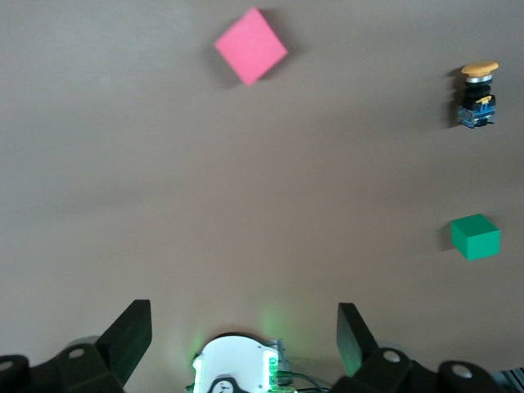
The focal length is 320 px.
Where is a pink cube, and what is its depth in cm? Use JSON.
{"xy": [250, 47], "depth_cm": 35.5}
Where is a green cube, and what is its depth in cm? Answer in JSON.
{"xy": [476, 237], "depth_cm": 49.3}
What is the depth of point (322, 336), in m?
0.674
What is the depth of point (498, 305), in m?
0.634
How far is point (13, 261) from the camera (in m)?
0.571
